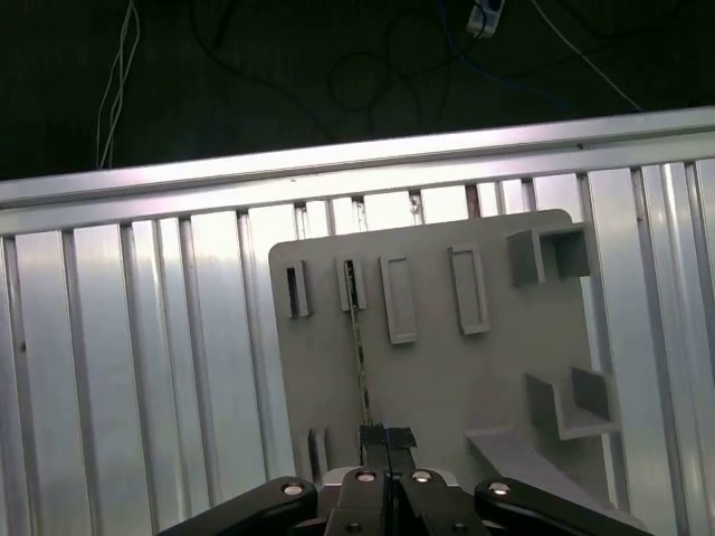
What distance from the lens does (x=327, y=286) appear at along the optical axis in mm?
296

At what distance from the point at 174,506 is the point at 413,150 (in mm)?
293

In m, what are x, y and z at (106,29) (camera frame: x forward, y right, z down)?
(1.141, -0.649, -0.640)

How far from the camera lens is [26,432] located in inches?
11.63

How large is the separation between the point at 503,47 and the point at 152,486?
1.254 meters

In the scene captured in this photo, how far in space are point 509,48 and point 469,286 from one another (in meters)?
1.110

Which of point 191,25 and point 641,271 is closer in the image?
point 641,271

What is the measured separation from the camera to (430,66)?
115.0 cm

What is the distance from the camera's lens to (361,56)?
1144 mm

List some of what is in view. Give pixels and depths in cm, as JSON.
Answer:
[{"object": "grey tray", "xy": [447, 379], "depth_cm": 29.5}, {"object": "ribbed metal table", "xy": [134, 369], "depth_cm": 29.9}]

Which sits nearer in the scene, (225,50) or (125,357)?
(125,357)

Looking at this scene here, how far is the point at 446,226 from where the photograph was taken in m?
0.299

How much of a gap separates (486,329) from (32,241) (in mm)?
311

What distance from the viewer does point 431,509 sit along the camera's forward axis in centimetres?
10.1

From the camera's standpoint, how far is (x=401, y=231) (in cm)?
29.8

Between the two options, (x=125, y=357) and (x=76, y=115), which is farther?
(x=76, y=115)

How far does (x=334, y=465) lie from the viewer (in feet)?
0.937

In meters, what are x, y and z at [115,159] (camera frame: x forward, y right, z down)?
(1.123, -0.614, -0.296)
